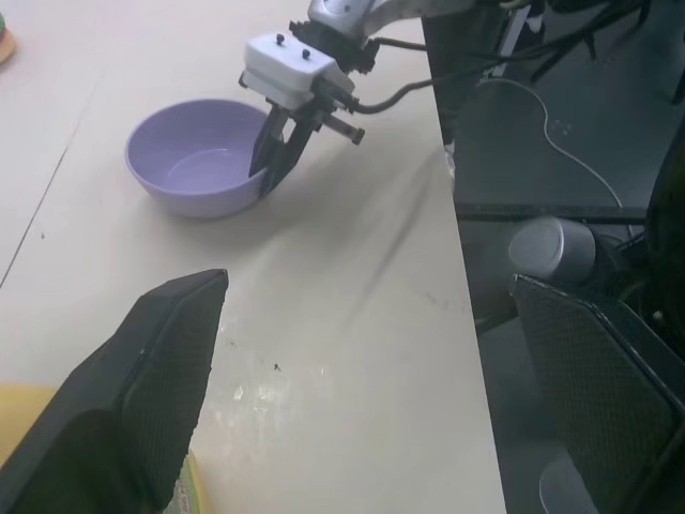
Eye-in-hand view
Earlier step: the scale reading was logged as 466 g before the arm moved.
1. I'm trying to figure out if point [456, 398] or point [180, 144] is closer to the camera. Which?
point [456, 398]
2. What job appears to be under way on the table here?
Gripping or moving a bowl
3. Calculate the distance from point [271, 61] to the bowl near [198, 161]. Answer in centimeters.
about 14.9 centimetres
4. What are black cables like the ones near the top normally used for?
They normally carry electrical power or signals to equipment.
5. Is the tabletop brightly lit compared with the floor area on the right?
Yes, the pale tabletop looks bright while the floor area on the right is much darker.
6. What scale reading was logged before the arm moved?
466 g
